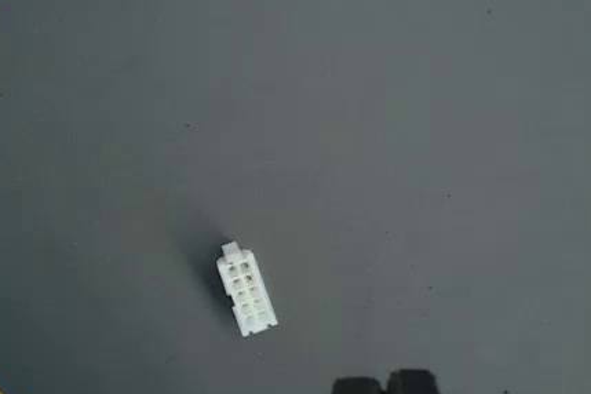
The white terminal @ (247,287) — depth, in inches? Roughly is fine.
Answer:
Approximately 10 in.
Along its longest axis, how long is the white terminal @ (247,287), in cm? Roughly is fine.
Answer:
About 3 cm.
